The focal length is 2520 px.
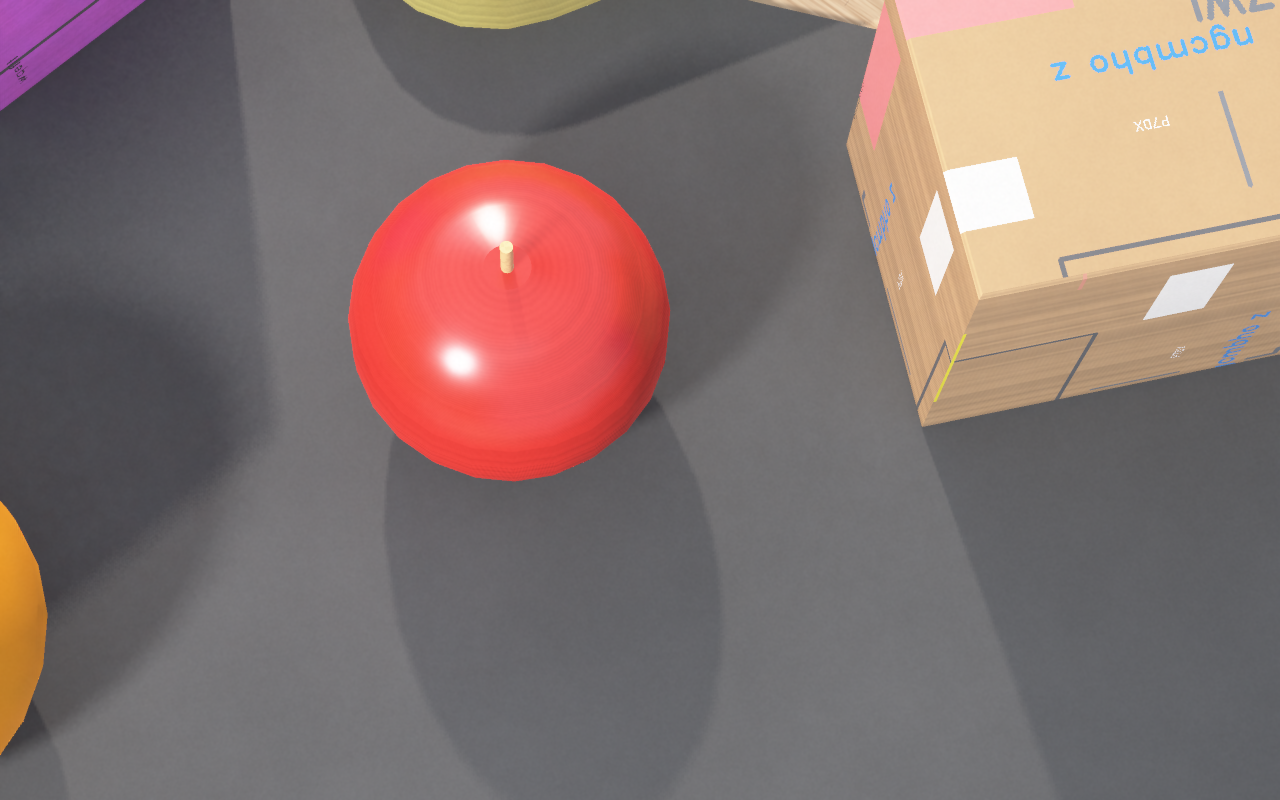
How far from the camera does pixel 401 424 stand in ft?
1.621

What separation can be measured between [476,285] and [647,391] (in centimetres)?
4.3

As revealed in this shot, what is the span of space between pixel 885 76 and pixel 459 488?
0.402ft

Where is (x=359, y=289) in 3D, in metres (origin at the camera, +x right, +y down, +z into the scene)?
(-0.055, -0.022, 0.495)

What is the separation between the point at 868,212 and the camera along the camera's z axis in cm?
54.4

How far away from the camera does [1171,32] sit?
479mm

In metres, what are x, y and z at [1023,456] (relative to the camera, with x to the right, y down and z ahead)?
(0.081, 0.012, 0.533)

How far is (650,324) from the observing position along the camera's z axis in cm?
49.2

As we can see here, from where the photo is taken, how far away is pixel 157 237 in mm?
543

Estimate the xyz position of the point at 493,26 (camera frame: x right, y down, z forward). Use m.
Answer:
(-0.033, -0.083, 0.560)

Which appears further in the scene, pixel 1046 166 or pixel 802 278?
pixel 802 278

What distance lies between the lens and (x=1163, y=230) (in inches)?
18.36

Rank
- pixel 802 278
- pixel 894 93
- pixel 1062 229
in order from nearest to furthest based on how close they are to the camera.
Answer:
pixel 1062 229 < pixel 894 93 < pixel 802 278

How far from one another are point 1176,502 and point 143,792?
0.221 m

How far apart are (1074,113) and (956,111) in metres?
0.022

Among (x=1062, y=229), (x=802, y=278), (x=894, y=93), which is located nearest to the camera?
(x=1062, y=229)

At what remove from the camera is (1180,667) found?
0.520 meters

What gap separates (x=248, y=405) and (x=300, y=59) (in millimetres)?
81

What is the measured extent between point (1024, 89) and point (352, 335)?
5.49 inches

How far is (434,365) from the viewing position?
1.576 feet

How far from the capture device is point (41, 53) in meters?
0.544

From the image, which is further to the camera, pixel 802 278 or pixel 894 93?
pixel 802 278
